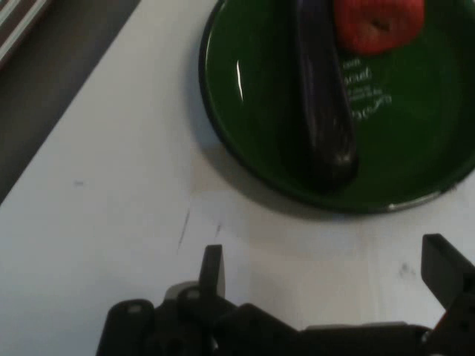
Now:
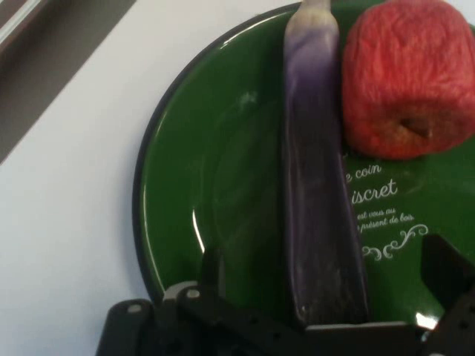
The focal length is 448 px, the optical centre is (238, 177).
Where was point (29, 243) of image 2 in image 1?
[124, 120]
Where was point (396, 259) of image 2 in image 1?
[371, 117]
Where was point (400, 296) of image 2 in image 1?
[374, 139]
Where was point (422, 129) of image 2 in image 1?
[386, 27]
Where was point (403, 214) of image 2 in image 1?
[375, 89]
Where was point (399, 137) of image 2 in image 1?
[371, 34]
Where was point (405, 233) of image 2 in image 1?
[377, 101]
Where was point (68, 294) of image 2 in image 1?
[156, 149]
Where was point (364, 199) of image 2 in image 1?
[350, 81]
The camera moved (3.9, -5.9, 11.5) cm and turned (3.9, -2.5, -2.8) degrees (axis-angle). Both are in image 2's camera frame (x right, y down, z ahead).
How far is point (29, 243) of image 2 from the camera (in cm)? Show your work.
Match in image 1: (124, 120)
Lens distortion: small
Corrected for the turn = (124, 120) rotated by (-3.9, 2.5, 2.8) degrees = (147, 146)
Parallax in x = 147 - 29 = 118 px
Pixels from centre = 147 - 238 = -91 px
Depth = (focal length * move right - pixels from centre * move ahead) / parallax = (448 * 3.9 - (-91) * 11.5) / 118 = (1747.2 - (-1046.5)) / 118 = 2793.7 / 118 = 23.7 cm
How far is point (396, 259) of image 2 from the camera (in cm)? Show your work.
Match in image 1: (371, 117)
Lens distortion: small
Corrected for the turn = (371, 117) rotated by (-3.9, 2.5, 2.8) degrees = (394, 154)
Parallax in y = 154 - 259 = -105 px
Pixels from centre = 154 - 177 = -23 px
Depth = (focal length * move down - pixels from centre * move ahead) / parallax = (448 * (-5.9) - (-23) * 11.5) / (-105) = (-2643.2 - (-264.5)) / (-105) = -2378.7 / (-105) = 22.7 cm
